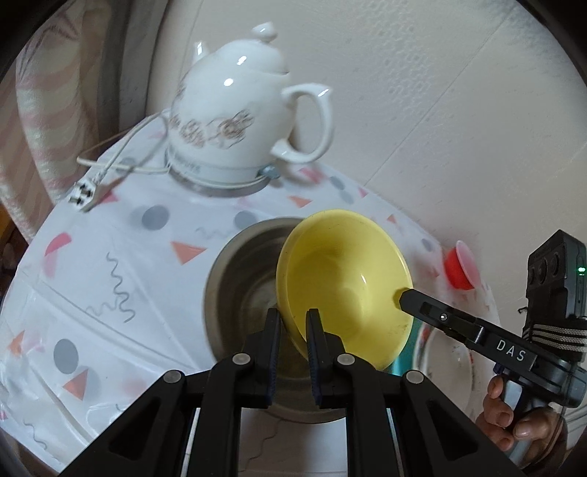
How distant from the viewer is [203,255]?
202mm

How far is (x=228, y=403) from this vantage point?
0.05 metres

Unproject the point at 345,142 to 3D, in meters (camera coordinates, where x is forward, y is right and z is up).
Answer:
(0.338, 0.088, 0.191)

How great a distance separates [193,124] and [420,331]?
328 mm

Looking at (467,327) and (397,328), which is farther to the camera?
(397,328)

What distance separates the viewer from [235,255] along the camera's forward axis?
6.47 inches

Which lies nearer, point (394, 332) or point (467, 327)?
point (467, 327)

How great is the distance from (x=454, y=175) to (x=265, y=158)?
1.195 feet

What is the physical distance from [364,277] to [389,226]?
0.736ft

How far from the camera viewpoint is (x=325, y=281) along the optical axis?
176 mm

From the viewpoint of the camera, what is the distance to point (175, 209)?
0.21 meters

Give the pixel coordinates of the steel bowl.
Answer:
(242, 279)

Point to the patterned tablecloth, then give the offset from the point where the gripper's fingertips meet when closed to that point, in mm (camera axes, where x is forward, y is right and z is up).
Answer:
(121, 264), offset (30, -155, 26)

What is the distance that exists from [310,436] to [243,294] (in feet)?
0.48

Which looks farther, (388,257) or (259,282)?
(259,282)

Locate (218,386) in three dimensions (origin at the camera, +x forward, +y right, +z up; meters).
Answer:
(0.060, -0.024, -0.042)

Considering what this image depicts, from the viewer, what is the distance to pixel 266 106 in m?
0.17

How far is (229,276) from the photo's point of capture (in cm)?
15.9

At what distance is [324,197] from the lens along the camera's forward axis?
0.32 metres
